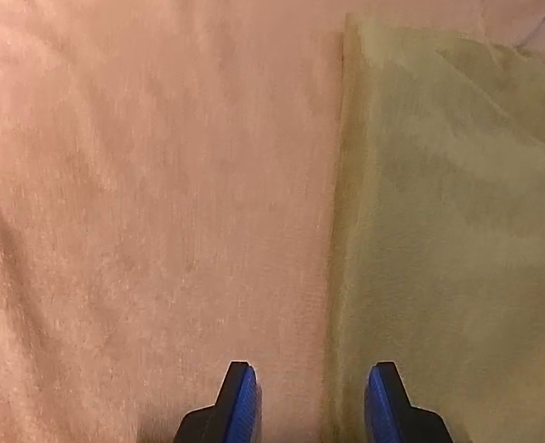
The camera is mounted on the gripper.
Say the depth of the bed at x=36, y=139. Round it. About 16 cm.
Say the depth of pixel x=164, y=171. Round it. About 16 cm.
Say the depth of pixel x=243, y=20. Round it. About 22 cm.
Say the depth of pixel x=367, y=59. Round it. About 22 cm.
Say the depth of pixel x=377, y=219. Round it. About 17 cm.
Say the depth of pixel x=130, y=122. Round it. About 17 cm.
